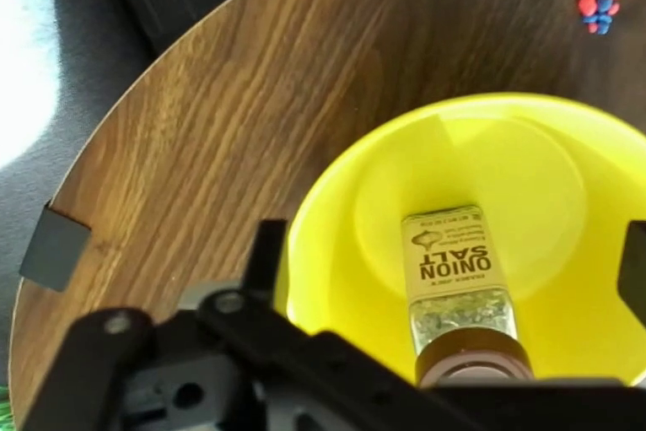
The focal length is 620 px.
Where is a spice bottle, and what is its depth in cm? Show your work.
Location: (462, 319)
Edges: (408, 304), (506, 291)
Apparent size = sqrt((506 - 408)^2 + (304 - 291)^2) = 99 px
True size ≈ 4.0 cm
Distance from the camera = focal length * true size / apparent size = 620 * 4.0 / 99 = 25.1 cm
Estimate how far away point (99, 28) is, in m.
1.067
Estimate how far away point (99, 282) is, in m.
0.355
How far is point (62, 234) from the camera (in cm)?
34.0
